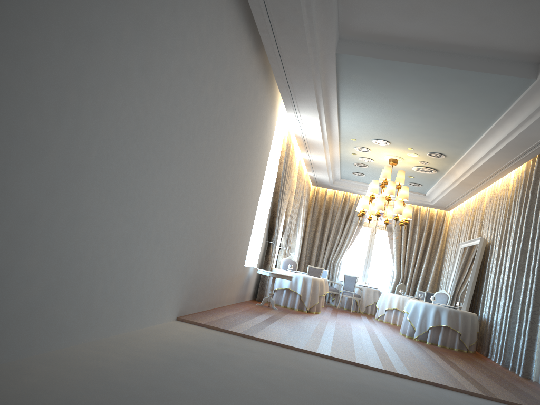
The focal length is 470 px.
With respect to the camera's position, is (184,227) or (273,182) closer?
(184,227)

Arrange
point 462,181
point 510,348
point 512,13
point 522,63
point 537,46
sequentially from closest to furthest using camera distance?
point 512,13 < point 537,46 < point 522,63 < point 510,348 < point 462,181

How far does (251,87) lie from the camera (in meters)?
7.52

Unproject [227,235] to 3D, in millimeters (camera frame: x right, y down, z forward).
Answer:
(-719, 560, 7822)

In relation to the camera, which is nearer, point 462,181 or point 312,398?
point 312,398

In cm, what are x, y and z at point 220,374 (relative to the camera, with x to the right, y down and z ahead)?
(-42, 145, 394)

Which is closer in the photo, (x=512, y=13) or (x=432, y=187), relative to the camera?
(x=512, y=13)

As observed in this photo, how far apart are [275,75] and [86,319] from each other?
5.35m

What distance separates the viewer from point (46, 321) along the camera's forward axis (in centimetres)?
340

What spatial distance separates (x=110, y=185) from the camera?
3898mm

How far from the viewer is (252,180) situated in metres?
8.83

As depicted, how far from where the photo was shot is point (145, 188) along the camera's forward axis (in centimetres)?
455

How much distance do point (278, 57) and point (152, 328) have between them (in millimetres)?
4403

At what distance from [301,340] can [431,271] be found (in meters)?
11.1

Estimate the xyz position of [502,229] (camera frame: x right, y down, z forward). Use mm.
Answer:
(5276, 605, 10621)

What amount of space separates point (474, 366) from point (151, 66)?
7.01 m

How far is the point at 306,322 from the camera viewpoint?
29.2 feet

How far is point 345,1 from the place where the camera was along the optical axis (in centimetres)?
626

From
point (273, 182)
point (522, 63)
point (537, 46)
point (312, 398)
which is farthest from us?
point (273, 182)

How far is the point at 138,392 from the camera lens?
10.0ft

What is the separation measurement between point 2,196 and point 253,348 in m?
3.45

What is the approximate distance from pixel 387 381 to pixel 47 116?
4341 millimetres

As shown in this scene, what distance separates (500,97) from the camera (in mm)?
7492
